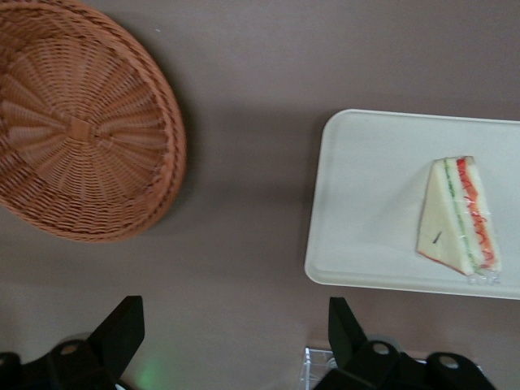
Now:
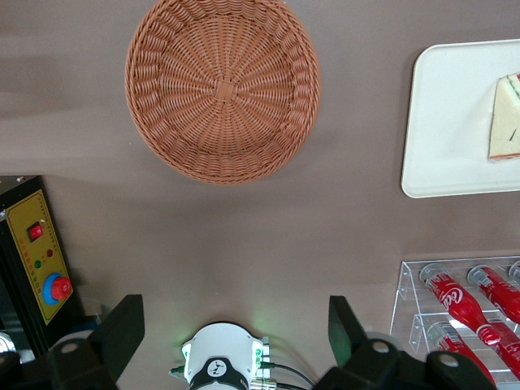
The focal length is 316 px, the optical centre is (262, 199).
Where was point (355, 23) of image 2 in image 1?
[248, 68]
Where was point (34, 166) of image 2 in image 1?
out of view
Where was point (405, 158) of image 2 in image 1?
[310, 237]
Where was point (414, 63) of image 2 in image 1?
[324, 125]
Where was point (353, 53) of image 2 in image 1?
[246, 103]
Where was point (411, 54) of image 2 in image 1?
[321, 114]
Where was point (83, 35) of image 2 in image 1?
out of view
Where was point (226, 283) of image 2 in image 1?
hidden
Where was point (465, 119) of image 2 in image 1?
[390, 201]
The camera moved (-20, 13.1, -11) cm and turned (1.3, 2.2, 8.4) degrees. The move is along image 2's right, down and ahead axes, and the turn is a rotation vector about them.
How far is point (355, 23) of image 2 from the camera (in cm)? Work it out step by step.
Match in image 1: (248, 68)
Lens distortion: small
Without the rotation = (248, 68) rotated by (-1.3, -2.2, -8.4) degrees = (218, 80)
Parallax in x = 218 - 355 = -137 px
Pixels from centre = 218 - 262 = -44 px
Depth = (focal length · move right - pixels from centre · move ahead) / parallax = (316 · (-20) - (-44) · (-11)) / (-137) = (-6320 - 484) / (-137) = -6804 / (-137) = 49.7 cm
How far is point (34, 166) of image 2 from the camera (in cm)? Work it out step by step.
Match in image 1: out of view, so can't triangulate
Depth ≈ 56.5 cm
